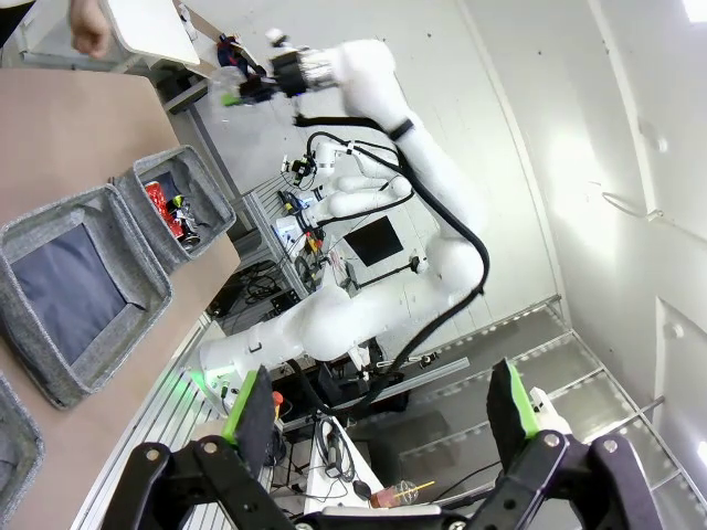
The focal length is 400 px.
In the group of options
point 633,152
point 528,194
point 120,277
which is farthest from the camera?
point 528,194

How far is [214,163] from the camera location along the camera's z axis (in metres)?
3.392

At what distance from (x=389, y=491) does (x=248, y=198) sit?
1.502 metres

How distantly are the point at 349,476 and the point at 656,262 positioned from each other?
2.314m

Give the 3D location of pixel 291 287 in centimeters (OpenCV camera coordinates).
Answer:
(-35.9, 8.5, 211.6)

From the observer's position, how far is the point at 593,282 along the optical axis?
306.2 cm

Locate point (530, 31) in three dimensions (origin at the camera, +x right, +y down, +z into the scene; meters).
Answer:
(1.268, -1.770, 2.394)

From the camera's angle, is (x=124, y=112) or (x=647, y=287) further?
(x=647, y=287)

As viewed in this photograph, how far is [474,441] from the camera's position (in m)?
3.000

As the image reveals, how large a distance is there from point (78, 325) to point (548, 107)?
10.508 feet

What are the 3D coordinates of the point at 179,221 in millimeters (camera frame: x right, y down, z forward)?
(-374, -105, 780)

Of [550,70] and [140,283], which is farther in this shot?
[550,70]

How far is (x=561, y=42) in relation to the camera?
7.047 ft

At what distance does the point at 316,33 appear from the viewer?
301.8cm

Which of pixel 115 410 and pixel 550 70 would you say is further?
pixel 550 70

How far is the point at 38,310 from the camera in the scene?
0.395 metres

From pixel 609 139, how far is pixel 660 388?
76.23 inches

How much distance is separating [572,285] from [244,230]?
9.776 ft

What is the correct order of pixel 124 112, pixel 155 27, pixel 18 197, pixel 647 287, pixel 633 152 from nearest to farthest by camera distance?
pixel 18 197 → pixel 124 112 → pixel 155 27 → pixel 633 152 → pixel 647 287

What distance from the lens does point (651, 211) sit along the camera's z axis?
199.8 centimetres

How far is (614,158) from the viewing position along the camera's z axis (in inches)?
86.45

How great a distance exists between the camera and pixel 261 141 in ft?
11.266

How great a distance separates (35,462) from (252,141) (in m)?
3.523
